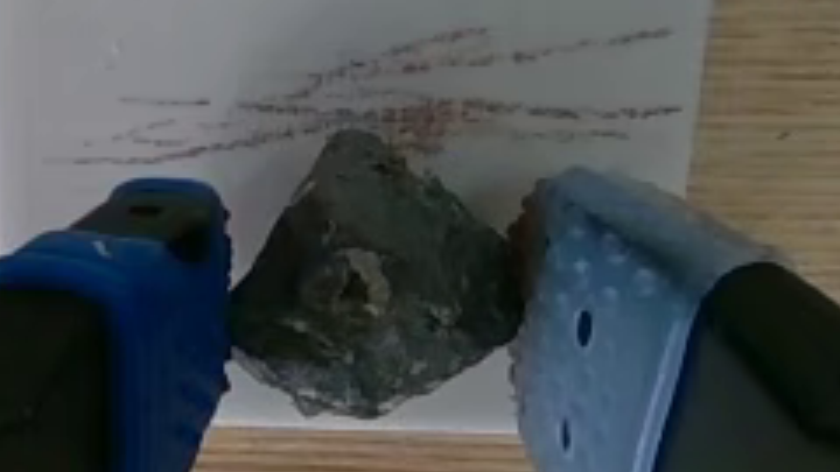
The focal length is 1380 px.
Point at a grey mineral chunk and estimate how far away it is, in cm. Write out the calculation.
Position in the image: (383, 291)
Edge pixels: (276, 224), (465, 369)
Apparent span = √((465 − 276)² + (369 − 224)²) = 238 px
Physical span ≈ 2.3 cm
Distance = focal length × physical span ÷ apparent span = 1380 × 2.3 ÷ 238 = 13.3 cm
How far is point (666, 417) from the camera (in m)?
0.112
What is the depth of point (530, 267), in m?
0.127
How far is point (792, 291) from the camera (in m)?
0.106
